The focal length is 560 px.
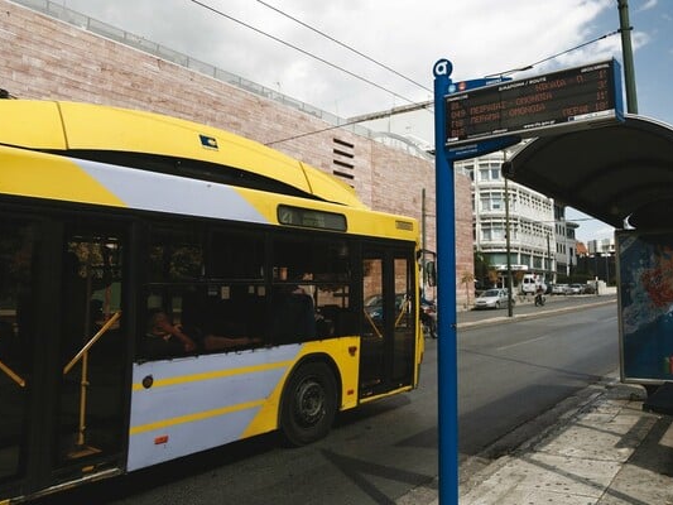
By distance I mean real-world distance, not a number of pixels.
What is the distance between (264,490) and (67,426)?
1.85 metres

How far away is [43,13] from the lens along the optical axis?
1850 cm

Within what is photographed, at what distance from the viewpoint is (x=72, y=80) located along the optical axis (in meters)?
18.9

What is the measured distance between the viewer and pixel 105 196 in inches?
184

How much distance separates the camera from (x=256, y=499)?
16.3 feet

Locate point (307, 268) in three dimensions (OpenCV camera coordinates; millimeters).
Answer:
(-338, 184, 6537)

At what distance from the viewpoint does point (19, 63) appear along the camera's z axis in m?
17.4

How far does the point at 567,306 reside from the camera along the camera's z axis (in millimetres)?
41814

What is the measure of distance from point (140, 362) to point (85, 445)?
2.44 ft

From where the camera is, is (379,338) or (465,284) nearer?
(379,338)

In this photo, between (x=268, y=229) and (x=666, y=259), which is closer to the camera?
(x=268, y=229)

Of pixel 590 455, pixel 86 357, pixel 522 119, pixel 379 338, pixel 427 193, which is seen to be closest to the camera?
pixel 522 119

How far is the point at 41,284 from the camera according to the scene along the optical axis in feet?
13.9

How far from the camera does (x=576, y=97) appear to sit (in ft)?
11.4

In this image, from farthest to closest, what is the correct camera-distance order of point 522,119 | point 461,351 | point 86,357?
point 461,351 > point 86,357 > point 522,119

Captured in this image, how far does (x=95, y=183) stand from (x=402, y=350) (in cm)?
485

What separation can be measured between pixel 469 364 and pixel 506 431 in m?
5.90

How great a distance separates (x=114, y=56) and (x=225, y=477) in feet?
61.8

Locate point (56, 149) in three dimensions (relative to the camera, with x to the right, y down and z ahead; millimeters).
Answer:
(-2400, -882, 4848)

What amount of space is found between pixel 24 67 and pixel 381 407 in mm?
15884

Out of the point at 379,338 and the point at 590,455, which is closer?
the point at 590,455

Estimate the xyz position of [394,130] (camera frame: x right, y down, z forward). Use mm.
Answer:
(6723, -14088, 64482)

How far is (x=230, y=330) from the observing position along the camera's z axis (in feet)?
18.5
